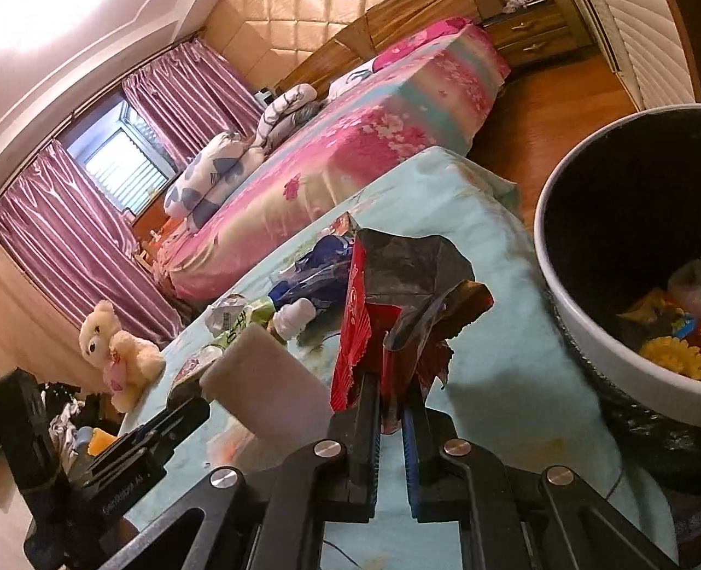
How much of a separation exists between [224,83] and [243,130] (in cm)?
52.0

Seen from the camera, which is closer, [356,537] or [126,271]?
[356,537]

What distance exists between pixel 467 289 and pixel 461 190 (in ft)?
0.572

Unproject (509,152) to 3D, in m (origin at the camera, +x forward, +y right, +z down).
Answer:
(1.077, 0.570, -0.496)

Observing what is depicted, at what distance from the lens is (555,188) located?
0.462 feet

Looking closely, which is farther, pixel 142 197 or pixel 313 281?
pixel 142 197

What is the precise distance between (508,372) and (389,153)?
0.705 metres

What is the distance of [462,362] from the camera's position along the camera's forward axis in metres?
0.150

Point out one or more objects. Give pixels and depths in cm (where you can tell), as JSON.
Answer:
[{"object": "teddy bear", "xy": [116, 353], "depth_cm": 50.4}, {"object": "white-rimmed bin", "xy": [570, 303], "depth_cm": 9.6}, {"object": "teal floral bed", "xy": [493, 271], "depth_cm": 17.5}, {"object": "red wrapper", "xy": [362, 325], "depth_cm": 10.3}, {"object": "white block", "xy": [269, 385]}, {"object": "blue bag", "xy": [319, 265], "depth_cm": 23.9}]

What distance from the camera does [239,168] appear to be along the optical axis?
1.570m

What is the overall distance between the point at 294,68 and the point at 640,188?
297.3 centimetres

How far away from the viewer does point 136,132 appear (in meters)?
2.513

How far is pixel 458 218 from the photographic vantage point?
22.7 cm

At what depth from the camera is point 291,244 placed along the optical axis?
1.386 ft

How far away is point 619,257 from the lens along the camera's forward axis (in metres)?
0.149

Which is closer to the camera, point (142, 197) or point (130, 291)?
point (130, 291)

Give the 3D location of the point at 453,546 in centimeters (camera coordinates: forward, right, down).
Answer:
(9.3, 3.5, 9.6)

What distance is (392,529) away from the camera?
11.4 centimetres
